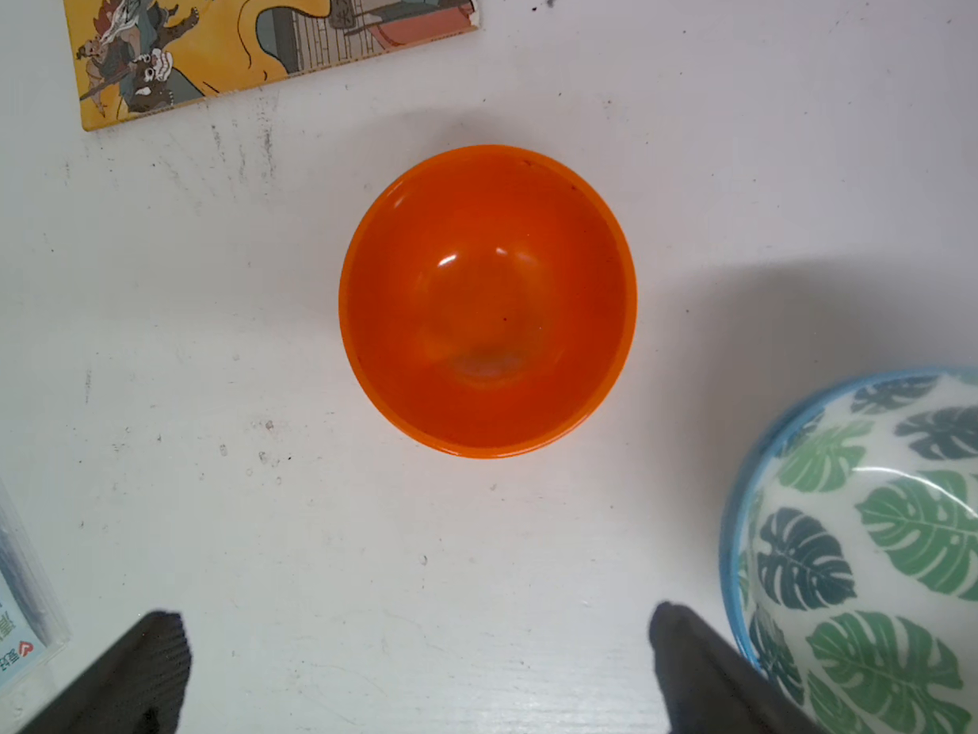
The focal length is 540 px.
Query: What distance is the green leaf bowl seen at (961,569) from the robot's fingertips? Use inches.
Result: 8.5 in
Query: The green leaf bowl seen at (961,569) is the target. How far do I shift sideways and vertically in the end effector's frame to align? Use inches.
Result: right 7.6 in, down 2.7 in
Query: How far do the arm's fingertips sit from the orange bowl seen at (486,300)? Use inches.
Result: 6.6 in
